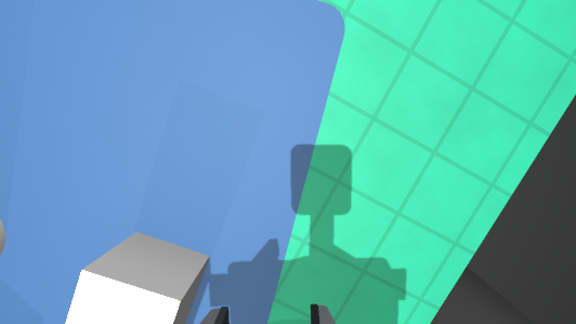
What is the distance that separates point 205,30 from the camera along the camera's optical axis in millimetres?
206

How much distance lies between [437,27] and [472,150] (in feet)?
0.312

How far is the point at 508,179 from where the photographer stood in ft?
0.707

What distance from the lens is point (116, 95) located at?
214 mm

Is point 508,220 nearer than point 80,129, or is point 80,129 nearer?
point 80,129

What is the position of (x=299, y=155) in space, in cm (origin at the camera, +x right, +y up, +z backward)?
(0.9, 0.5, -21.6)

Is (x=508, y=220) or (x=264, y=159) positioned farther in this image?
(x=508, y=220)

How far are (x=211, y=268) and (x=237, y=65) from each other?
0.156 meters

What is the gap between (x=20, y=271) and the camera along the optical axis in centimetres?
23.4

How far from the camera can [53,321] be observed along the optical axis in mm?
239

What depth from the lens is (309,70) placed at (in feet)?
0.682

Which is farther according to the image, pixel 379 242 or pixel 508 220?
pixel 508 220

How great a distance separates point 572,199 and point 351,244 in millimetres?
1057

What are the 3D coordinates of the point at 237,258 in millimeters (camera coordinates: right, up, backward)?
(-39, -76, -229)

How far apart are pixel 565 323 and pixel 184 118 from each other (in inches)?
53.41

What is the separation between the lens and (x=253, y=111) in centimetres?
21.3

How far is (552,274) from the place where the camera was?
88.6 centimetres
